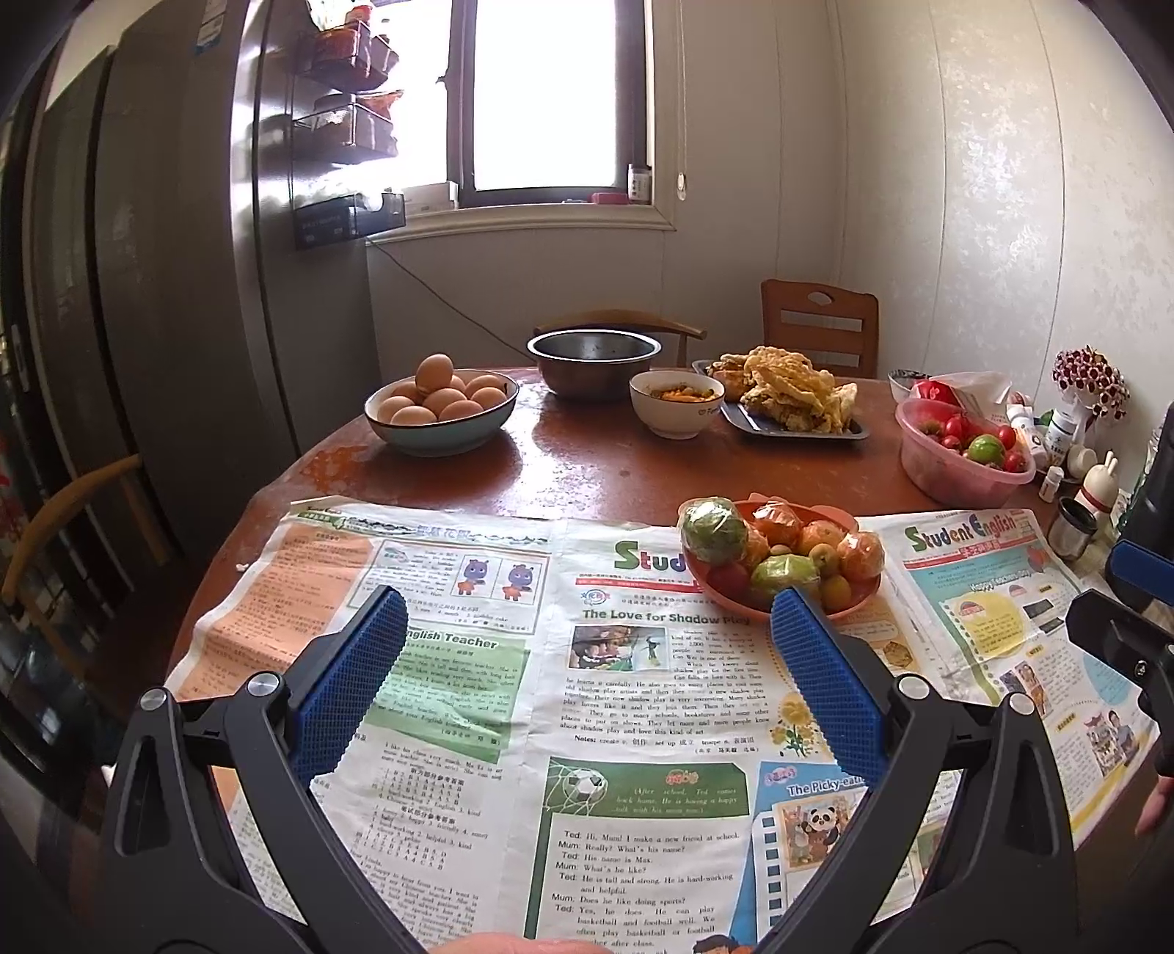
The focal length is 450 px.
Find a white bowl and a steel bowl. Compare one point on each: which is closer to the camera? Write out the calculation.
White bowl: pixel (670, 419), depth ≈ 49.8 cm
Steel bowl: pixel (580, 362), depth ≈ 56.5 cm
Depths: 49.8 < 56.5
Answer: white bowl
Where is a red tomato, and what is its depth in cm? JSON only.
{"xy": [731, 581], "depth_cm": 29.2}
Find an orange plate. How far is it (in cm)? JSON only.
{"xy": [841, 518], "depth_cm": 34.5}
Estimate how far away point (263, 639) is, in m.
0.244
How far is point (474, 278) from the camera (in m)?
1.210
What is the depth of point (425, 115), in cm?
100.9
